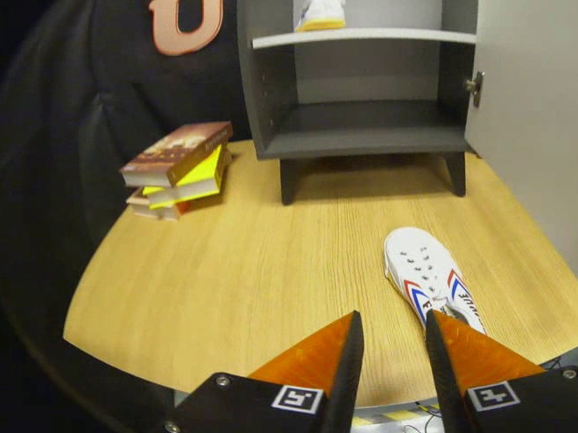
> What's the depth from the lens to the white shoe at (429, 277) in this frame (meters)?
Around 0.258 m.
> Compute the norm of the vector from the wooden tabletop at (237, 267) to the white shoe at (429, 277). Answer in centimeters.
Around 26.1 cm, point to point.
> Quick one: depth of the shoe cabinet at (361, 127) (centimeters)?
That's 46.0 cm.
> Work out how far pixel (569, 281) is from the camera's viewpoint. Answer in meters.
Close to 0.221 m.
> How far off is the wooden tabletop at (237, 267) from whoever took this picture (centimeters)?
The depth is 40.7 cm.
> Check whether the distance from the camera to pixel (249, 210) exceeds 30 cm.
Yes
